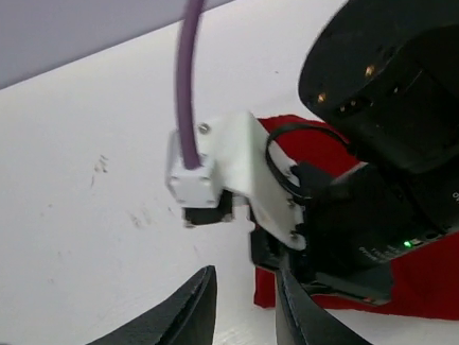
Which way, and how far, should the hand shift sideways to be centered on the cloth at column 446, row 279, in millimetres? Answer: 186 mm to the right.
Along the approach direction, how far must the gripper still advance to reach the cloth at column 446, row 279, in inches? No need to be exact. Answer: About 5 in.
